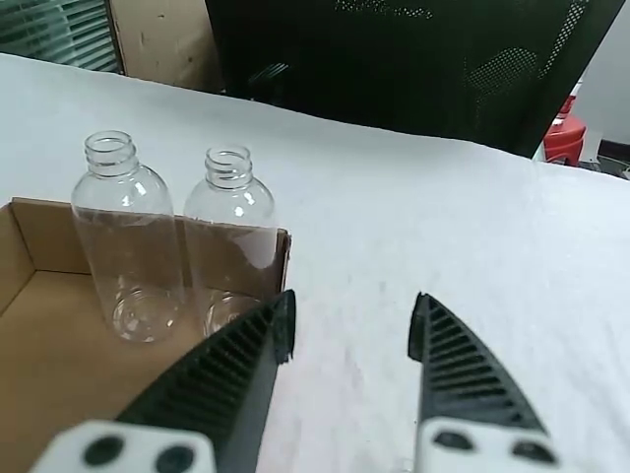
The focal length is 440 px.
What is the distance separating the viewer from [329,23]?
1.688ft

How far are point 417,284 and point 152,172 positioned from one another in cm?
17.5

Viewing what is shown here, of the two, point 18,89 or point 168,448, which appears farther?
point 18,89

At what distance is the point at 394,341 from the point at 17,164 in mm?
322

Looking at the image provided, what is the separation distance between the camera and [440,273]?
0.980ft

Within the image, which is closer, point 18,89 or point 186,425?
point 186,425

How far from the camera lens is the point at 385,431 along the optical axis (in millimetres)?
214

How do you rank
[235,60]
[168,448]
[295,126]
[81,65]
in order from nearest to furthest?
[168,448]
[295,126]
[235,60]
[81,65]

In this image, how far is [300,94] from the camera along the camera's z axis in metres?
0.603

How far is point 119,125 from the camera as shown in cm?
41.1

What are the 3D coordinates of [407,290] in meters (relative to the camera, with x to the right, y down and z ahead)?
(0.053, 0.034, 0.285)

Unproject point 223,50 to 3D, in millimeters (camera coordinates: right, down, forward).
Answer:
(-139, -256, 614)

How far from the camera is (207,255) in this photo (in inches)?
8.29

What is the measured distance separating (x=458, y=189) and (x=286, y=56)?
0.316 m

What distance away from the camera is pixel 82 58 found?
3.121 feet

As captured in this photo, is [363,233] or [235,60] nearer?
[363,233]

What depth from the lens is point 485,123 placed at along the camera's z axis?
1.790 ft

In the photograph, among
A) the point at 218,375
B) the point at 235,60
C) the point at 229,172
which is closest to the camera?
the point at 218,375

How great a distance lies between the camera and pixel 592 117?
1785 mm

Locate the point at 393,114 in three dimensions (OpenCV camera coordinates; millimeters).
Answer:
(87, -156, 569)

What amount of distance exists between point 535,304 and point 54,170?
14.37 inches

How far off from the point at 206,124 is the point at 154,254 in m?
0.241

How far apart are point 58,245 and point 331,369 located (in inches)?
6.87
